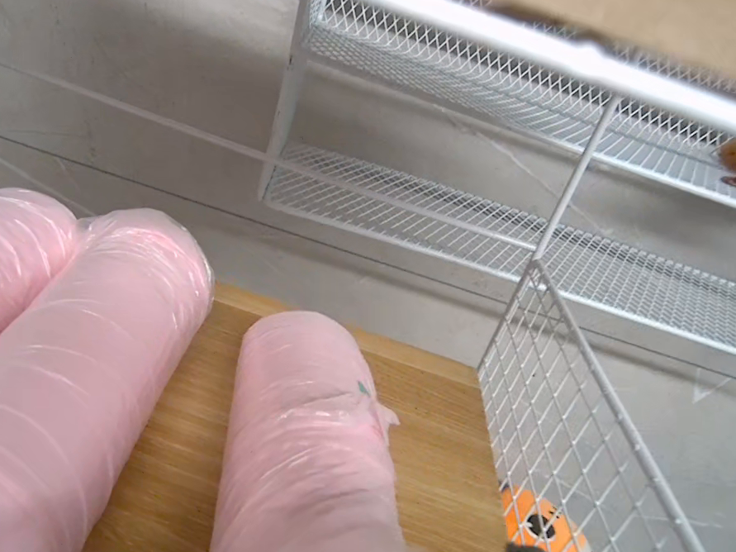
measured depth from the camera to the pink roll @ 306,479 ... 137 mm.
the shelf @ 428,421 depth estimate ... 254 mm.
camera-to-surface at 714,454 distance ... 554 mm.
